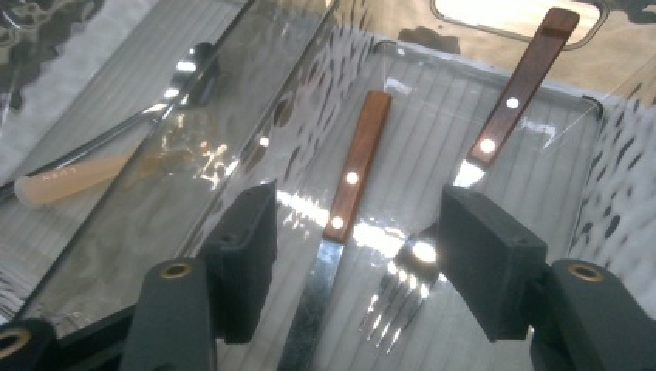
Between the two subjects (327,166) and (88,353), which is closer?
(88,353)

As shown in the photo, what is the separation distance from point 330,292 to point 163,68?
205 millimetres

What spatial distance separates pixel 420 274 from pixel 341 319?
1.91 inches

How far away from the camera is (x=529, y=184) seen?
0.193 m

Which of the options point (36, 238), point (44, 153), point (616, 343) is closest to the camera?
point (616, 343)

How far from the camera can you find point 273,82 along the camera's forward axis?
0.210 meters

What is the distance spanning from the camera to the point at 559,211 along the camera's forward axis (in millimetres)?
186

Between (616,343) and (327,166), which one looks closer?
(616,343)

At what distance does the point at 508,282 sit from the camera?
70 mm

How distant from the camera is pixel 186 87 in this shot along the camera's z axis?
14.8 centimetres

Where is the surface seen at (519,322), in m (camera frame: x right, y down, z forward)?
(0.041, 0.030, 0.072)

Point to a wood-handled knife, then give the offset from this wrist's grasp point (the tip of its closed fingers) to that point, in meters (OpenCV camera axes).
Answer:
[356,169], offset (0.008, -0.016, 0.081)

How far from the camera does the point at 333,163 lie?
210 millimetres

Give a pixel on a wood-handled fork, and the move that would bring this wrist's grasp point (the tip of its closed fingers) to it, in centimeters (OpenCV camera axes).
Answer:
(498,116), offset (8.0, -4.2, 6.2)

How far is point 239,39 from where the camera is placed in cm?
16.4

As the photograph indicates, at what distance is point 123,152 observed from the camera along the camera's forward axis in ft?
0.746

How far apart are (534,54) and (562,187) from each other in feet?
0.249

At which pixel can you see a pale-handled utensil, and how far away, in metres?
(70, 181), 0.209 metres

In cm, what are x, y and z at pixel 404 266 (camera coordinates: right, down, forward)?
(4.2, 4.4, 18.4)

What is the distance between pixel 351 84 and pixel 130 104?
0.161m
